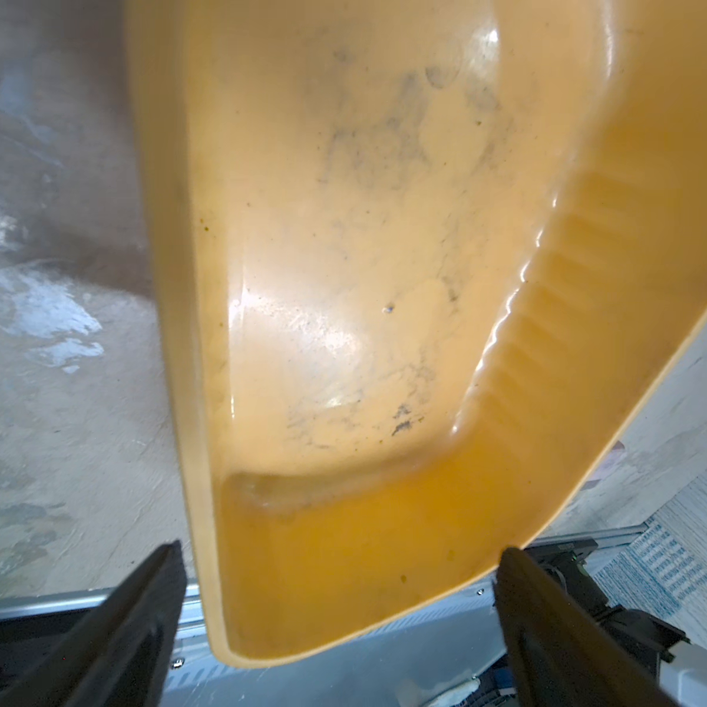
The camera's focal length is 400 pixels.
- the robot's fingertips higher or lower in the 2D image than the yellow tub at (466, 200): lower
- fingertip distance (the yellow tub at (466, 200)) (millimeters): 118
